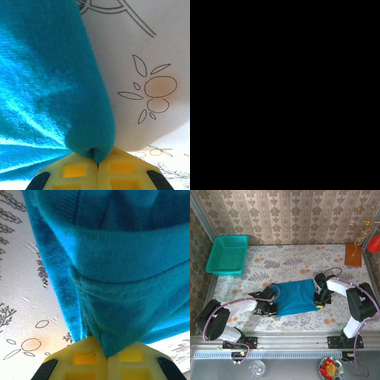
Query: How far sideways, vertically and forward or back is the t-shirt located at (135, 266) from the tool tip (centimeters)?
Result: 1.2 cm to the right, 4.8 cm up, 0.4 cm back
